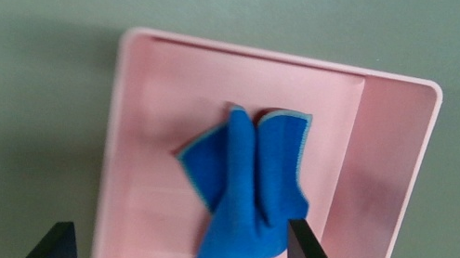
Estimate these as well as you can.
To reach the pink bin near (115, 177), the hand has to go left.
From the lens, the pink bin near (115, 177) is about 12in away.
